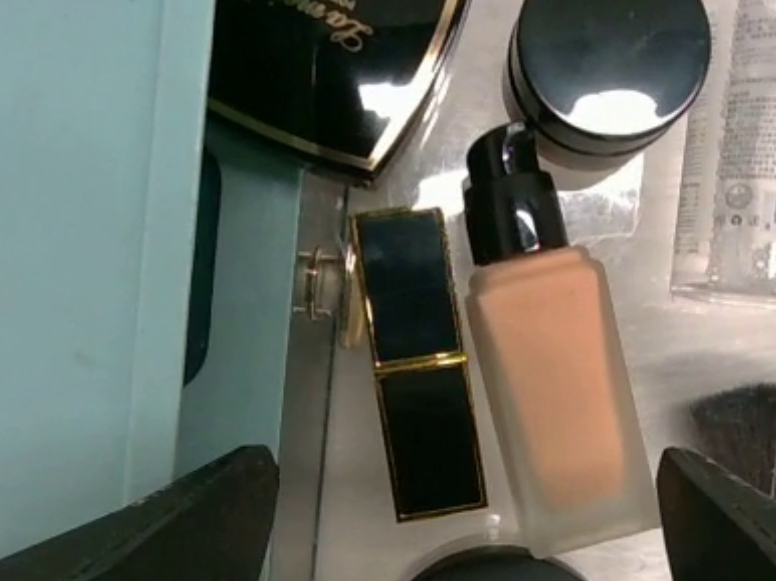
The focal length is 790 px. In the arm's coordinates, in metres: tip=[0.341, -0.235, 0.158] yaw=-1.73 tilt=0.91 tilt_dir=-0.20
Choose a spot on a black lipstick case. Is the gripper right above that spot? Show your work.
Black lipstick case: pixel (415, 358)
Going straight down, the gripper lands at: (475, 449)
Offset right in the picture ≈ -0.015 m
Offset up in the picture ≈ 0.022 m
Picture right, in the arm's axes = (cos(yaw), sin(yaw)) = (cos(-1.73), sin(-1.73)) = (-0.159, -0.987)
Picture up, in the arm's axes = (-sin(yaw), cos(yaw)) = (0.987, -0.159)
Move = offset right * picture right + offset up * picture up = -0.015 * (-0.159, -0.987) + 0.022 * (0.987, -0.159) = (0.024, 0.011) m
Target = tip + move = (0.341, -0.235) + (0.024, 0.011) = (0.365, -0.224) m
Distance to move = sqrt(0.024^2 + 0.011^2) = 0.026 m
Lined up (within 0.02 m)? 0.026 >= 0.02, so no
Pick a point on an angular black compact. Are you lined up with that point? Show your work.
Angular black compact: pixel (334, 11)
Going straight down, the gripper lands at: (475, 449)
Offset right in the picture ≈ -0.033 m
Offset up in the picture ≈ 0.103 m
Picture right, in the arm's axes = (cos(yaw), sin(yaw)) = (cos(-1.73), sin(-1.73)) = (-0.159, -0.987)
Picture up, in the arm's axes = (-sin(yaw), cos(yaw)) = (0.987, -0.159)
Move = offset right * picture right + offset up * picture up = -0.033 * (-0.159, -0.987) + 0.103 * (0.987, -0.159) = (0.107, 0.016) m
Target = tip + move = (0.341, -0.235) + (0.107, 0.016) = (0.448, -0.219) m
Distance to move = sqrt(0.107^2 + 0.016^2) = 0.108 m
Lined up (within 0.02 m)? 0.108 >= 0.02, so no
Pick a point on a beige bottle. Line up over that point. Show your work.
Beige bottle: pixel (543, 389)
Going straight down, the gripper lands at: (475, 449)
Offset right in the picture ≈ 0.015 m
Offset up in the picture ≈ 0.015 m
Picture right, in the arm's axes = (cos(yaw), sin(yaw)) = (cos(-1.73), sin(-1.73)) = (-0.159, -0.987)
Picture up, in the arm's axes = (-sin(yaw), cos(yaw)) = (0.987, -0.159)
Move = offset right * picture right + offset up * picture up = 0.015 * (-0.159, -0.987) + 0.015 * (0.987, -0.159) = (0.012, -0.017) m
Target = tip + move = (0.341, -0.235) + (0.012, -0.017) = (0.353, -0.252) m
Distance to move = sqrt(0.012^2 + (-0.017)^2) = 0.021 m
Lined up to begin with (within 0.02 m)? 0.021 >= 0.02, so no
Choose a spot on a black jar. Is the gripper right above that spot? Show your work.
Black jar: pixel (612, 47)
Going straight down, the gripper lands at: (475, 449)
Offset right in the picture ≈ 0.031 m
Offset up in the picture ≈ 0.092 m
Picture right, in the arm's axes = (cos(yaw), sin(yaw)) = (cos(-1.73), sin(-1.73)) = (-0.159, -0.987)
Picture up, in the arm's axes = (-sin(yaw), cos(yaw)) = (0.987, -0.159)
Move = offset right * picture right + offset up * picture up = 0.031 * (-0.159, -0.987) + 0.092 * (0.987, -0.159) = (0.086, -0.045) m
Target = tip + move = (0.341, -0.235) + (0.086, -0.045) = (0.427, -0.280) m
Distance to move = sqrt(0.086^2 + (-0.045)^2) = 0.097 m
Lined up (within 0.02 m)? 0.097 >= 0.02, so no
